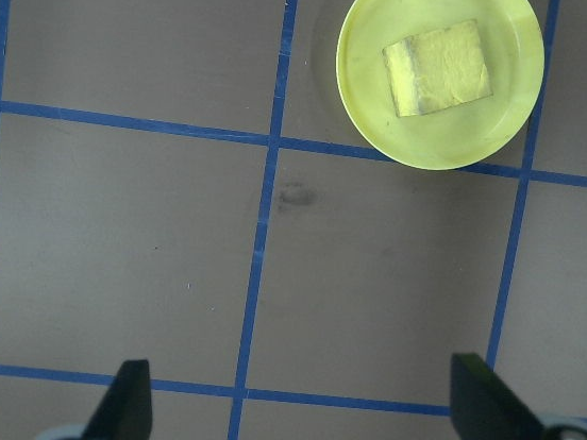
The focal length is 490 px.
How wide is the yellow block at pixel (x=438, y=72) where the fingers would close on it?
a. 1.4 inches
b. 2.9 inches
b
